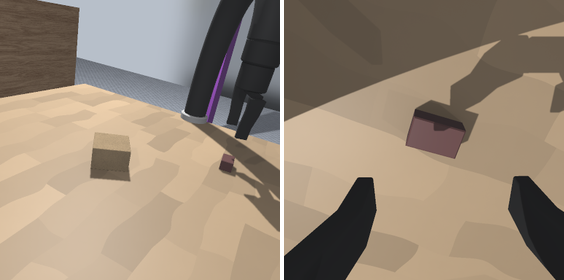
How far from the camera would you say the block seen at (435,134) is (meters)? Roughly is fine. 0.19
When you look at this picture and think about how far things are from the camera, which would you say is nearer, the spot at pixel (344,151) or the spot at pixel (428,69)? spot at pixel (428,69)
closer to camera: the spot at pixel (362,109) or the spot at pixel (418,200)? spot at pixel (362,109)
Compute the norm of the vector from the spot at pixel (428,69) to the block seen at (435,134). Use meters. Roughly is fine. 0.05
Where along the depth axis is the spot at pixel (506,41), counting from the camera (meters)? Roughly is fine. 0.18
